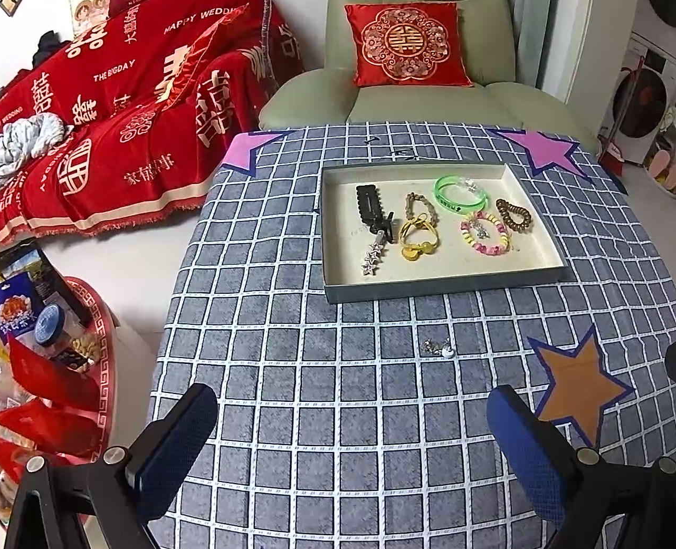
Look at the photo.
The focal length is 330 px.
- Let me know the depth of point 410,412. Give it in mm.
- 278 mm
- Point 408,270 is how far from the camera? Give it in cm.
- 36.9 cm
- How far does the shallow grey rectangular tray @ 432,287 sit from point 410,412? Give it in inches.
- 5.2 in
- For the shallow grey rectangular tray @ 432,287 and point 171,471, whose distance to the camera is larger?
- The shallow grey rectangular tray @ 432,287
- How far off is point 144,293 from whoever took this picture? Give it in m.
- 1.109 m
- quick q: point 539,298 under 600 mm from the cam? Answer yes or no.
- Yes
